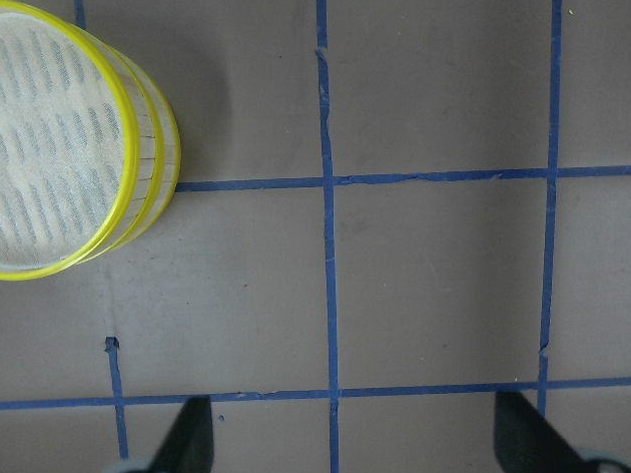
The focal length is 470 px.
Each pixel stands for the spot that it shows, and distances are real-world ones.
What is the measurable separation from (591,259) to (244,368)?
1.305ft

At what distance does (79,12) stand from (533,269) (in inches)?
21.28

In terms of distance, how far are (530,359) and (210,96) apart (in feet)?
1.47

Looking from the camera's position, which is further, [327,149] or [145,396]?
[145,396]

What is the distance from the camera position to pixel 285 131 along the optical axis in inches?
19.01

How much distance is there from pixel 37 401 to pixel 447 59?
58.5 cm

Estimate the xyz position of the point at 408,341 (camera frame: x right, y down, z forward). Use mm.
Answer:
(103, 116, 518)

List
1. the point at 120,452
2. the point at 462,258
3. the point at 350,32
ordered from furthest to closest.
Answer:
the point at 120,452, the point at 462,258, the point at 350,32

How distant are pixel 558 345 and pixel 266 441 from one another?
347mm

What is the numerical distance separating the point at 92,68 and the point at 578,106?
18.29 inches

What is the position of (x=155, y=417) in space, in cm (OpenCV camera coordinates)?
(-18.3, 20.7, 53.3)

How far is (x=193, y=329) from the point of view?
516 millimetres

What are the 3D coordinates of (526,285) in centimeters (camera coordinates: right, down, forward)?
(23.0, 5.3, 50.8)

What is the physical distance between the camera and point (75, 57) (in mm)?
383

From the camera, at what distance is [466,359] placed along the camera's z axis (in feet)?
1.71

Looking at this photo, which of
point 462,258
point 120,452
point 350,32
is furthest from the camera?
point 120,452

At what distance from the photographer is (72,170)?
1.319 ft

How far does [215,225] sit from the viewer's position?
49.8cm

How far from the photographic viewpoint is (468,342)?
518 mm

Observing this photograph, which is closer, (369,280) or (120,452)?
(369,280)

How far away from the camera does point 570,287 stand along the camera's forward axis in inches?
19.99

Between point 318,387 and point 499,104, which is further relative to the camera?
point 318,387

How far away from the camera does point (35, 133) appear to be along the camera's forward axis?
1.303ft
